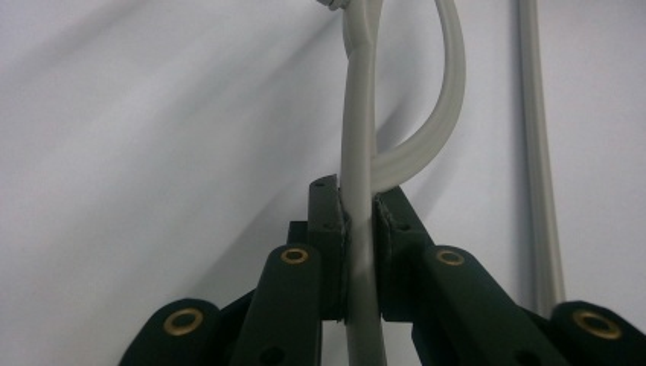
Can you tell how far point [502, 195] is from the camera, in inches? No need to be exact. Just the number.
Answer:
5
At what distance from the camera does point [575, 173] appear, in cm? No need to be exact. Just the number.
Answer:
14
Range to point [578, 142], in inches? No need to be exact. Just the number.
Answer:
6
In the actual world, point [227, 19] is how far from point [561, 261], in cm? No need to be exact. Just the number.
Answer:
17
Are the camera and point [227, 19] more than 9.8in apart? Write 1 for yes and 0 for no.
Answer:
0
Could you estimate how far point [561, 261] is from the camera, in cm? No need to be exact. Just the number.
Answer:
12
